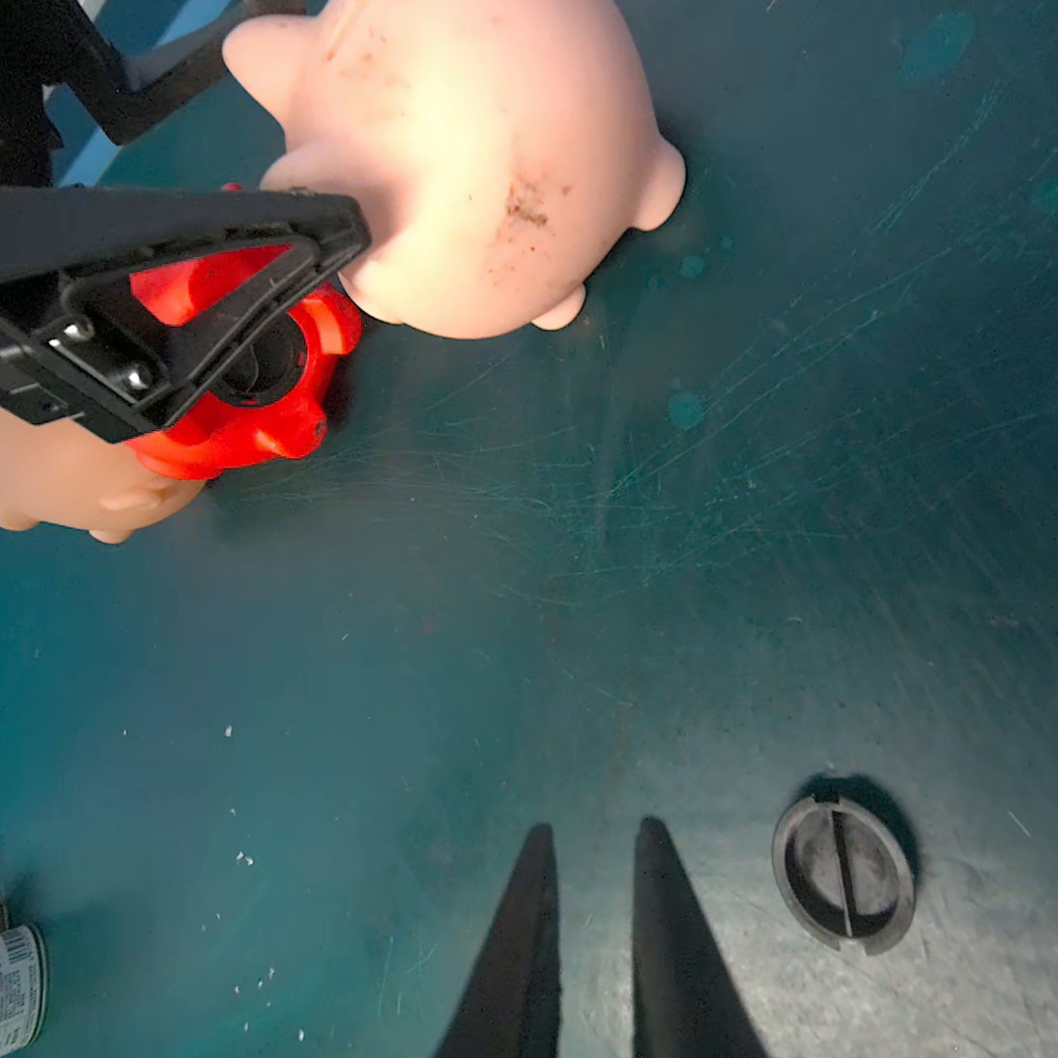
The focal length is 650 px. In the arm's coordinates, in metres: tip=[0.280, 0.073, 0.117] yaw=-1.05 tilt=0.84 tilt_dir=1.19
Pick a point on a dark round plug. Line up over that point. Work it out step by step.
Dark round plug: pixel (843, 873)
Where the gripper would land: (802, 757)
Error right in the image ≈ 0.010 m
Error up in the image ≈ -0.027 m
Image right, in the arm's axes = (cos(yaw), sin(yaw)) = (cos(-1.05), sin(-1.05)) = (0.498, -0.867)
Image up, in the arm's axes = (-sin(yaw), cos(yaw)) = (0.867, 0.498)
Move = error right × image right + error up × image up = 0.010 × (0.498, -0.867) + (-0.027) × (0.867, 0.498) = (-0.018, -0.022) m
New position = tip + move = (0.280, 0.073) + (-0.018, -0.022) = (0.262, 0.051) m
Distance to move = √((-0.018)² + (-0.022)²) = 0.028 m
Lined up to begin with (within 0.02 m)? 0.028 ≥ 0.02, so no
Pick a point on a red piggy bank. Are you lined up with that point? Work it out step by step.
Red piggy bank: pixel (256, 427)
Where the gripper would land: (802, 757)
Error right in the image ≈ -0.233 m
Error up in the image ≈ 0.119 m
Image right, in the arm's axes = (cos(yaw), sin(yaw)) = (cos(-1.05), sin(-1.05)) = (0.498, -0.867)
Image up, in the arm's axes = (-sin(yaw), cos(yaw)) = (0.867, 0.498)
Move = error right × image right + error up × image up = -0.233 × (0.498, -0.867) + 0.119 × (0.867, 0.498) = (-0.013, 0.261) m
New position = tip + move = (0.280, 0.073) + (-0.013, 0.261) = (0.267, 0.334) m
Distance to move = √((-0.013)² + 0.261²) = 0.261 m
Lined up (within 0.02 m)? 0.261 ≥ 0.02, so no
